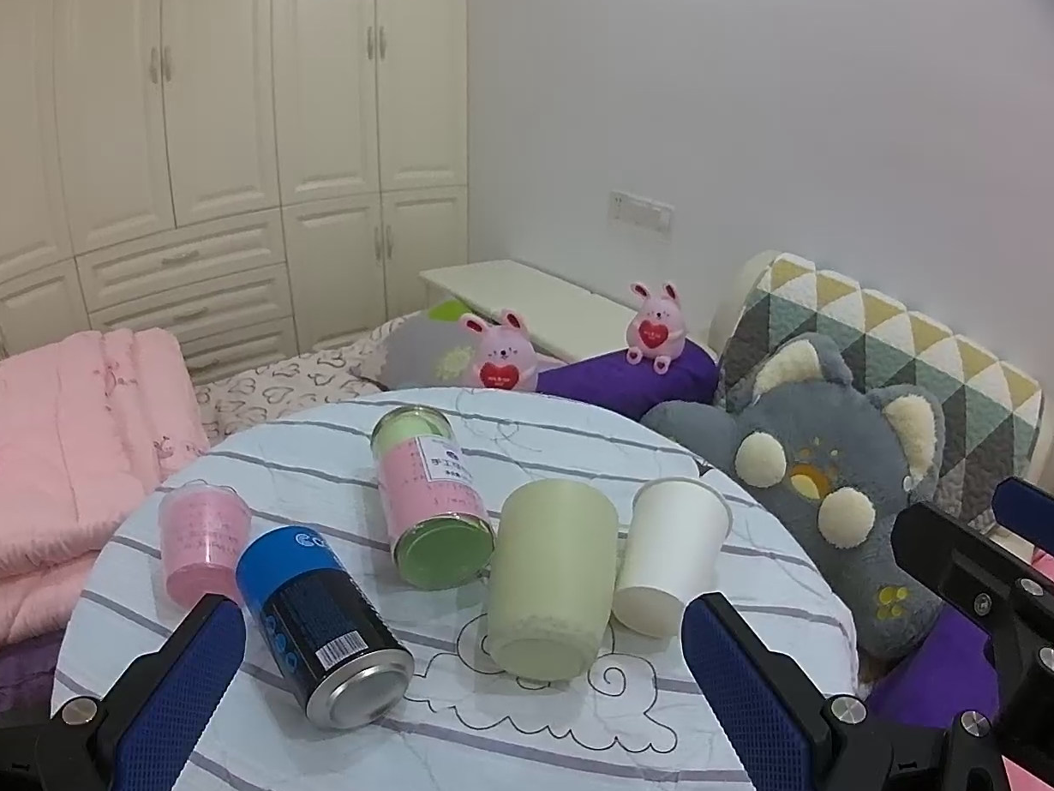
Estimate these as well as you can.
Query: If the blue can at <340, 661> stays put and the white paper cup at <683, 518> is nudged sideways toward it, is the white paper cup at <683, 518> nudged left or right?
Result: Left.
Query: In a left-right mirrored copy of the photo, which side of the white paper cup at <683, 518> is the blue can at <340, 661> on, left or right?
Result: Right.
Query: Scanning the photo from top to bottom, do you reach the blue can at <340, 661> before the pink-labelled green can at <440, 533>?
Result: No.
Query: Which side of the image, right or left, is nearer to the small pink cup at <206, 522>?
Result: Left.
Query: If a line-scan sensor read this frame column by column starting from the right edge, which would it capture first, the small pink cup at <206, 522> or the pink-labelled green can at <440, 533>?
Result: The pink-labelled green can.
